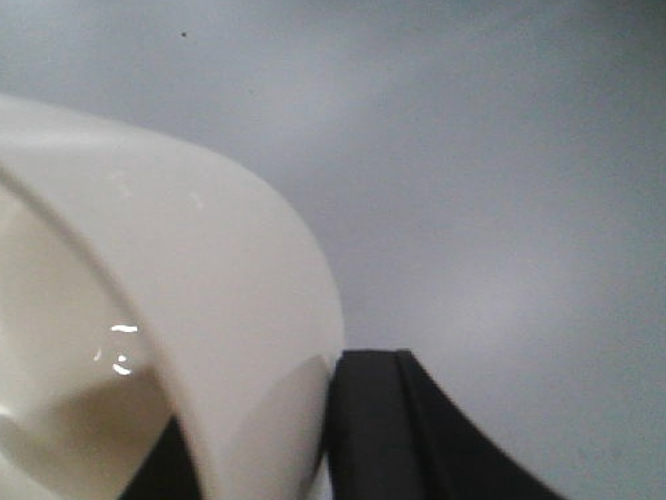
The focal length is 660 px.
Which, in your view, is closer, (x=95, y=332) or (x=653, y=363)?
(x=95, y=332)

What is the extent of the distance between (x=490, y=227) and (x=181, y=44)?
3.286 ft

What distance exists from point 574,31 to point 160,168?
1.636 meters

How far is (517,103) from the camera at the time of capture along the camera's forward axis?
1516 mm

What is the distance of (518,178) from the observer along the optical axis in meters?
1.382

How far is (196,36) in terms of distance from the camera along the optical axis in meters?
1.786

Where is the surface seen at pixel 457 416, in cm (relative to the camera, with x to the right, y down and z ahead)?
(2.0, 2.7, 10.9)

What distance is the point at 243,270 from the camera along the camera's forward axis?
19.9cm

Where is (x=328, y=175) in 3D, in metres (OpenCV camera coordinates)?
(-0.010, -0.164, 1.435)

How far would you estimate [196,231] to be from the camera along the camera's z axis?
0.655 ft

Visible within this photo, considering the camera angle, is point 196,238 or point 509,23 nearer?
point 196,238

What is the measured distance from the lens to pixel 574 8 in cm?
170.6

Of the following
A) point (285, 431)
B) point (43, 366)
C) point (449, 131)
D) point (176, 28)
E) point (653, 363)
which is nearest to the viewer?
point (285, 431)

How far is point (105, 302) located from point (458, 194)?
48.52 inches

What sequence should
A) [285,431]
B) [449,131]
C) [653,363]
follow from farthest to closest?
[449,131] > [653,363] > [285,431]

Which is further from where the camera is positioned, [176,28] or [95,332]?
[176,28]

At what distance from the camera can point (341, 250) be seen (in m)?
1.310

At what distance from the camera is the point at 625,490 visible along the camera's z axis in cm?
100.6

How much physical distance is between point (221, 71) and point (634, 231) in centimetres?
104.2

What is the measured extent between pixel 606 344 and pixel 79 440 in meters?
1.101

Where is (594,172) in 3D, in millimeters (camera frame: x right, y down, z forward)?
(532, -159, 1372)

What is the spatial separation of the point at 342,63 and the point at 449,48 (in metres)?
0.269

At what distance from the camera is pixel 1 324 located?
17.9cm
